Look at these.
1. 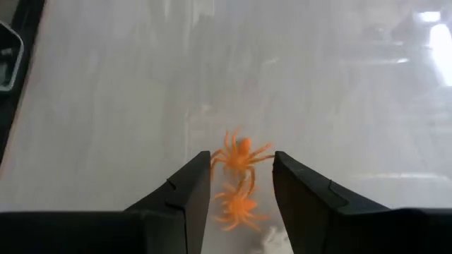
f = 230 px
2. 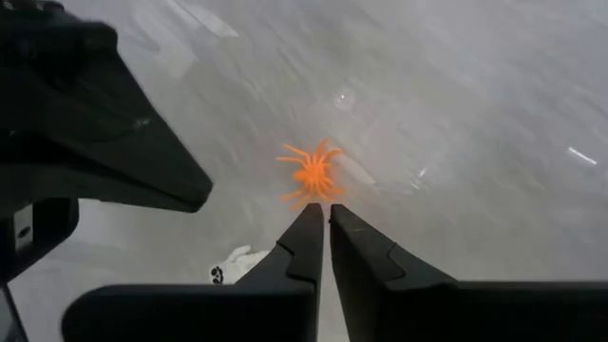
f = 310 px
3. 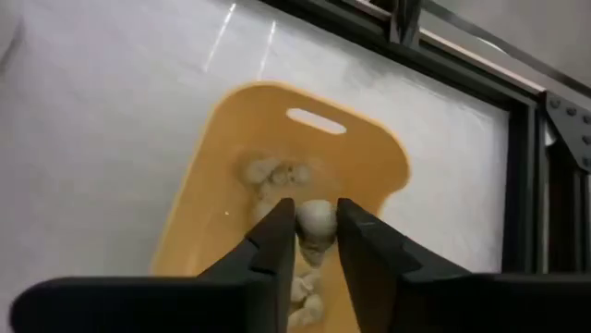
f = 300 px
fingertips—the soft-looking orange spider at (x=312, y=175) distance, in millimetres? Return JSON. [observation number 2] {"value_mm": 38}
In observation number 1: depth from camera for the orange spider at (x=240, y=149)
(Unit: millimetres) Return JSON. {"value_mm": 153}
